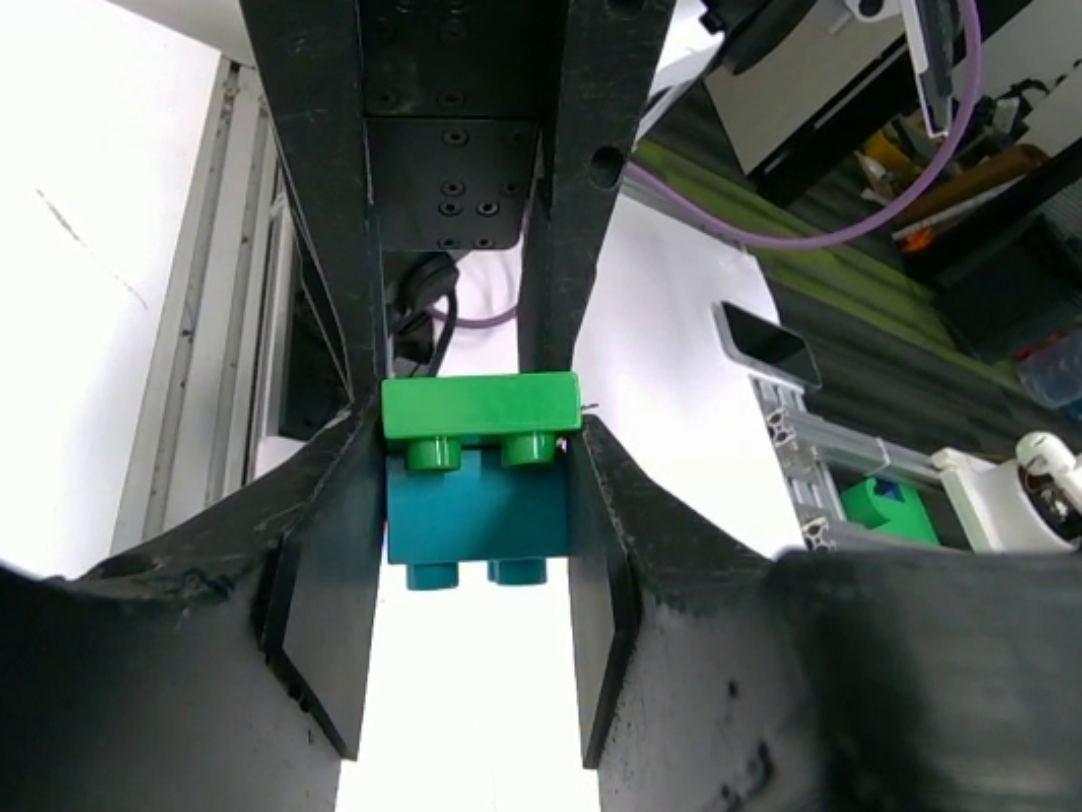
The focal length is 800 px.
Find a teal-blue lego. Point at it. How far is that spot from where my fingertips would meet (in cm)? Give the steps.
Where the fingertips would meet: at (477, 427), depth: about 14.9 cm
Teal-blue lego: at (484, 512), depth: about 13.2 cm
Forward = object depth - fingertip depth = 13.2 - 14.9 = -1.7 cm
Right of the fingertips: about 0.2 cm
Down from the fingertips: about 1.2 cm
Straight-line distance = sqrt(forward^2 + right^2 + down^2) = sqrt((-1.7)^2 + 0.2^2 + 1.2^2) = 2.1 cm
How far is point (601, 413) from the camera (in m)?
0.67
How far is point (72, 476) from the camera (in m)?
0.40
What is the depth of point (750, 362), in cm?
84.2
